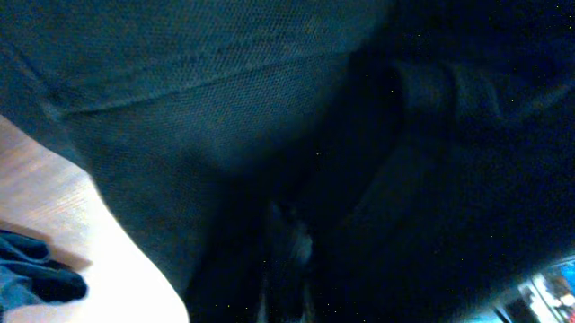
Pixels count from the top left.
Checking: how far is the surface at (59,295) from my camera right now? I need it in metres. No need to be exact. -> Its depth is about 0.23 metres.
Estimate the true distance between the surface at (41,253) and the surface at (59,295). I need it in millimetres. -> Best guess: 41 millimetres.
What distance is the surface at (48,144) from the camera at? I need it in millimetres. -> It's about 144 millimetres away.
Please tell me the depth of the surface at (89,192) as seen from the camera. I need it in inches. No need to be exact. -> The surface at (89,192) sits about 7 inches away.
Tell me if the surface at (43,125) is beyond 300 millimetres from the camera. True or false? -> false
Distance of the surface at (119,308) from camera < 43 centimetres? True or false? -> true
